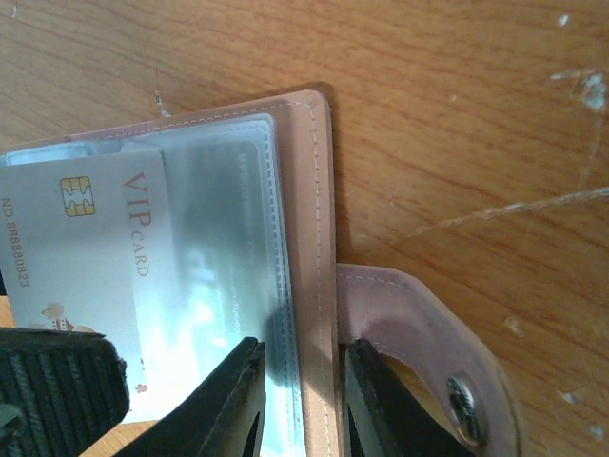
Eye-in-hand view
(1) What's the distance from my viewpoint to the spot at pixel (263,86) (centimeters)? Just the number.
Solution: 9.5
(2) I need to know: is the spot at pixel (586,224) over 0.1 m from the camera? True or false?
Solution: False
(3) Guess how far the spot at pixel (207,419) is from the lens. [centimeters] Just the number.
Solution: 5.6
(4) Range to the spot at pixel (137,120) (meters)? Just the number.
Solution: 0.121
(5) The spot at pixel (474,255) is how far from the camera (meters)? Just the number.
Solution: 0.078
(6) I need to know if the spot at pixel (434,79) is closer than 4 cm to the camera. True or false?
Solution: False
